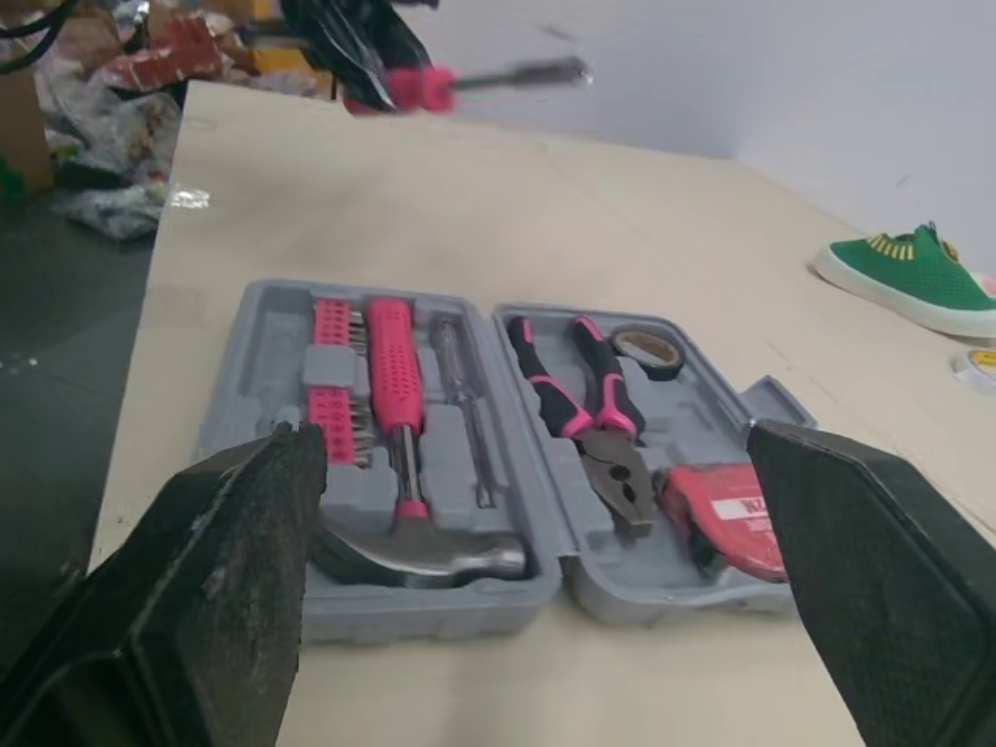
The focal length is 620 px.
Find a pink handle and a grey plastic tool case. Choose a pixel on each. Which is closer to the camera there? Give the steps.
Pink handle: pixel (396, 382), depth ≈ 26.5 cm
Grey plastic tool case: pixel (631, 582), depth ≈ 21.6 cm
Compare the depths: 21.6 < 26.5
Answer: grey plastic tool case
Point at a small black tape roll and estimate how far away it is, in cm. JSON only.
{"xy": [659, 357], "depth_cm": 35.7}
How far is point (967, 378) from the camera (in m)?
0.46
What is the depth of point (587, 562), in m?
0.20
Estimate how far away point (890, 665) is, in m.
0.07
